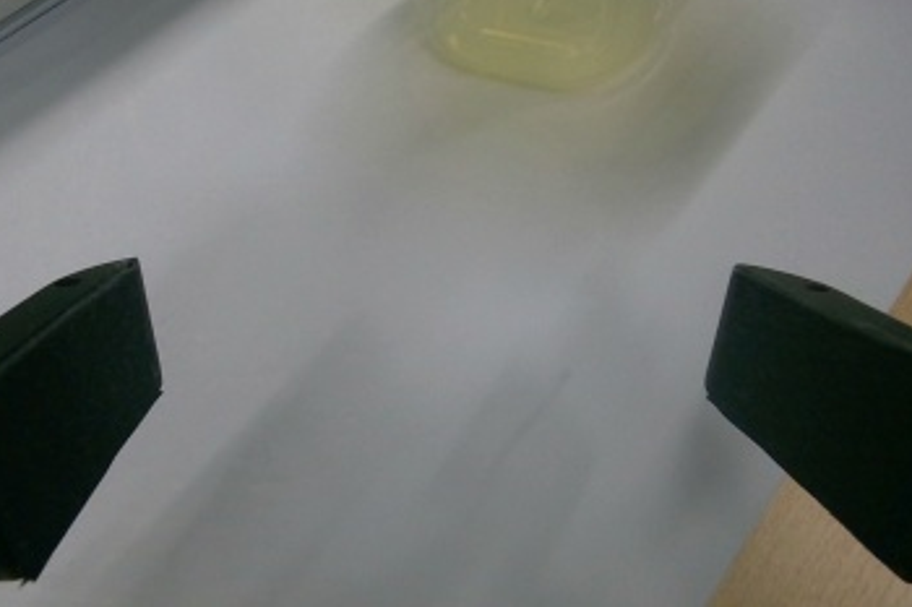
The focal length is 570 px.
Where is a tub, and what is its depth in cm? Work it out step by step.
Location: (551, 27)
Opposite edges: (426, 36), (668, 36)
Size in the image = 668 - 426 = 242 px
Real size ≈ 7.3 cm
Depth = focal length · real size / size in the image = 570 · 7.3 / 242 = 17.2 cm
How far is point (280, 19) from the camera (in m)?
0.18
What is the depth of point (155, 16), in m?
0.19
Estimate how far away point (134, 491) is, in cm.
11.8
